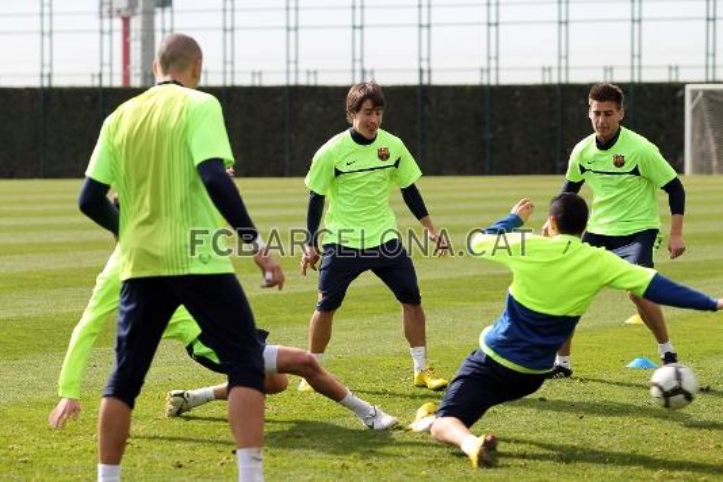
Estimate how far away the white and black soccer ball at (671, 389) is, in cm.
1308.1
